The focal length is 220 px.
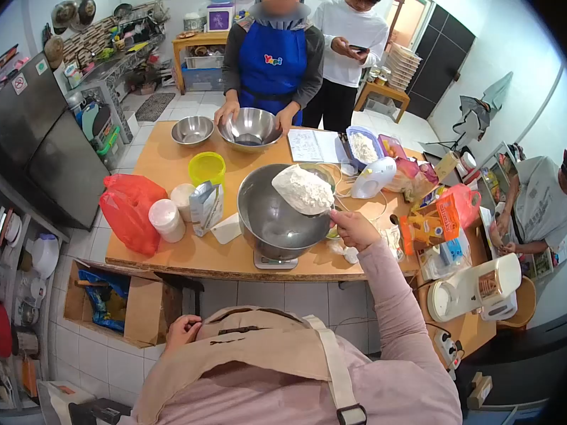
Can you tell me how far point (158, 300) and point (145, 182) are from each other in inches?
14.45

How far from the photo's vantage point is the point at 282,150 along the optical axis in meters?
0.92

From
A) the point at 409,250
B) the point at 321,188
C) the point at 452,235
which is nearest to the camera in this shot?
the point at 321,188

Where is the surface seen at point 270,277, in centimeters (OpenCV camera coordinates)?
(-3.8, 20.1, 65.2)

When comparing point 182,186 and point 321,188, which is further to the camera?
point 182,186

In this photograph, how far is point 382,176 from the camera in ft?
2.41

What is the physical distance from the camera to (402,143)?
254.0 cm

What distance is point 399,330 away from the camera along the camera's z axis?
32.9 centimetres

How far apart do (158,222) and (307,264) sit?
475 millimetres

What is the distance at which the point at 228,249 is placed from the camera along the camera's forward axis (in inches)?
26.29

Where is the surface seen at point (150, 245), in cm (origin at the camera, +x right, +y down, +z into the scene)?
(-41.7, 10.0, 58.7)

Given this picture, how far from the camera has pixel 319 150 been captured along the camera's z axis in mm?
947

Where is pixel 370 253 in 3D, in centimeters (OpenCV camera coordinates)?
(17.5, 8.0, 40.4)

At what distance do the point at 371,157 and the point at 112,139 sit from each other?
6.395 ft

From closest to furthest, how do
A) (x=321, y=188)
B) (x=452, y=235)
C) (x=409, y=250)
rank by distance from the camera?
(x=321, y=188)
(x=452, y=235)
(x=409, y=250)

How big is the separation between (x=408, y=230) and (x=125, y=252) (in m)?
1.06

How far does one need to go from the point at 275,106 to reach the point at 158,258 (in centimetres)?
76.4

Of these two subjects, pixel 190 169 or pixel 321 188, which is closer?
pixel 321 188

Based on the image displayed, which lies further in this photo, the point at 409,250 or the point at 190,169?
the point at 409,250

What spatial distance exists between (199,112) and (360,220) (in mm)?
2229

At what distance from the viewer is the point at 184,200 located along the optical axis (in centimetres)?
59.7

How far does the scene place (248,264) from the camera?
2.118 feet

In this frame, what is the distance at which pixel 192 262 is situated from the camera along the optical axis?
625 millimetres
